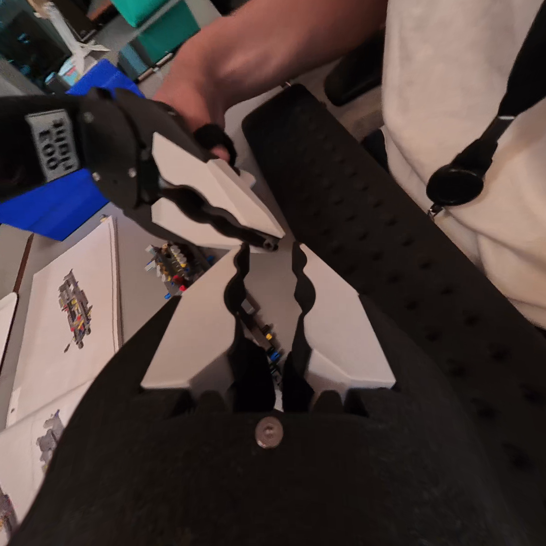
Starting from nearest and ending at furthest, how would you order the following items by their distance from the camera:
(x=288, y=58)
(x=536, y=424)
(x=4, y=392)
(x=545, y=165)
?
(x=536, y=424) → (x=545, y=165) → (x=288, y=58) → (x=4, y=392)

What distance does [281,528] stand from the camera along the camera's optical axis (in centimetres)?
3.8

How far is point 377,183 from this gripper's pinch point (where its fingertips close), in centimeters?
12.1

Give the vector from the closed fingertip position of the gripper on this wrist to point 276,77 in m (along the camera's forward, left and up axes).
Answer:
(0.092, -0.003, 0.195)

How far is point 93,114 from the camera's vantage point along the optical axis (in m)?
0.151

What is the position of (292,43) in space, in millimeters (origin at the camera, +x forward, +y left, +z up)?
(229, -19, 230)

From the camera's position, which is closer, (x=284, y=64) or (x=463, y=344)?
(x=463, y=344)

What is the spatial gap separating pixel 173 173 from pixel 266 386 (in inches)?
6.82

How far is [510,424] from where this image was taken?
118 mm

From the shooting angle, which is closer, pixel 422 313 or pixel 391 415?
pixel 391 415

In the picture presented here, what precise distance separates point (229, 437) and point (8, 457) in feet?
1.202

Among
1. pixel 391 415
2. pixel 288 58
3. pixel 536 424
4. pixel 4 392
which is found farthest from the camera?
pixel 4 392

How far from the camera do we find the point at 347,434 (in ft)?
0.162

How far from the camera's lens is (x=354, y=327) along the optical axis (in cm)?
8.0

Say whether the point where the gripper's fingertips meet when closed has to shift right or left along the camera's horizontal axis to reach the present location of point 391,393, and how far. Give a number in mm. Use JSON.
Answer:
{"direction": "right", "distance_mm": 32}

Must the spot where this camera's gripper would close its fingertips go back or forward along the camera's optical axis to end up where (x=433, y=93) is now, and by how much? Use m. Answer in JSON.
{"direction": "forward", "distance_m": 0.022}

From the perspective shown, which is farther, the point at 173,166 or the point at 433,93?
the point at 433,93

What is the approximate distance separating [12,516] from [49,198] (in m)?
0.401

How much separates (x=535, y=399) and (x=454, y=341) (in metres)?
0.040

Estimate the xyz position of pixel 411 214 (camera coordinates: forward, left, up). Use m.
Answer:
(0.179, -0.108, 0.045)

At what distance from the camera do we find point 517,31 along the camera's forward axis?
0.127 m

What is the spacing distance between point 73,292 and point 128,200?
273mm

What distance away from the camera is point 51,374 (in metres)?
0.294

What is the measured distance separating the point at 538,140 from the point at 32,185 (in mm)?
308

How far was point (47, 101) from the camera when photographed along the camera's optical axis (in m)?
0.139

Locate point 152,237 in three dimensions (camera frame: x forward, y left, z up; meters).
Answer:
(0.330, 0.174, 0.051)

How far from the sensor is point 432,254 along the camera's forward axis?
16.3 centimetres
